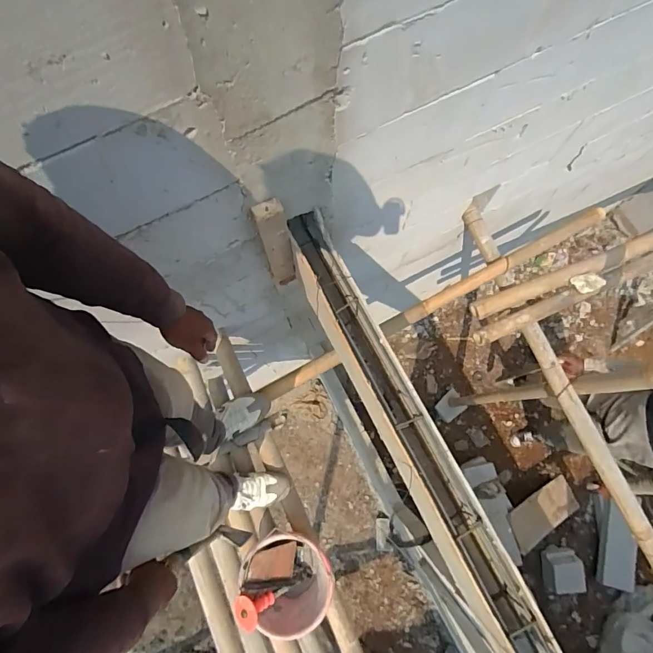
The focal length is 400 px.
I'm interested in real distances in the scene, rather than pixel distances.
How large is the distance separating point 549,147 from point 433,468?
3.594 feet

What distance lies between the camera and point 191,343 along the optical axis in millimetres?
649

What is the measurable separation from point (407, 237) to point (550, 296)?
558 millimetres

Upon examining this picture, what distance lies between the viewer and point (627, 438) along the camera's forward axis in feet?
6.306

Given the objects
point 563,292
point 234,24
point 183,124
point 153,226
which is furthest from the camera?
point 563,292

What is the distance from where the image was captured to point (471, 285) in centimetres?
140.0

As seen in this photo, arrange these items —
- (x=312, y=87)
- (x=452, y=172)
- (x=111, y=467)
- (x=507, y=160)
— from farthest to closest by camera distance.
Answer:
(x=507, y=160) → (x=452, y=172) → (x=312, y=87) → (x=111, y=467)

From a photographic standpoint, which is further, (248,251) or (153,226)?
(248,251)

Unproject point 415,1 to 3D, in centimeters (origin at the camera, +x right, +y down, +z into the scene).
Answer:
(12.4, -45.2, 56.3)

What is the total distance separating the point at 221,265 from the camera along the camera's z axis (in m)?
0.967

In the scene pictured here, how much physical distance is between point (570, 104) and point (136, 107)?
114.1cm

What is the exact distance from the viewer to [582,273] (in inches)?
58.07

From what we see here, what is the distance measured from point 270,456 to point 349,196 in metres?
0.845

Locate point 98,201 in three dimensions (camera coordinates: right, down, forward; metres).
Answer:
(-0.326, -0.179, 0.579)

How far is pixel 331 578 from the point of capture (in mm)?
1101

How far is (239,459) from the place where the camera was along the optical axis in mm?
1293

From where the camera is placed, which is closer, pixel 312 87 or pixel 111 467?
pixel 111 467

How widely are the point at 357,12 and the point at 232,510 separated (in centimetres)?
123.3

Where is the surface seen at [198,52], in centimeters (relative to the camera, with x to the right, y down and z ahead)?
(-14.7, -31.4, 46.4)

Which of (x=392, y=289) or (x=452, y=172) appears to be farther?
(x=392, y=289)

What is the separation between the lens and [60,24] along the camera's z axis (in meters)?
0.373

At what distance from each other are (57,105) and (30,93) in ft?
0.091

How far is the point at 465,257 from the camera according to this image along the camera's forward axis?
7.957ft
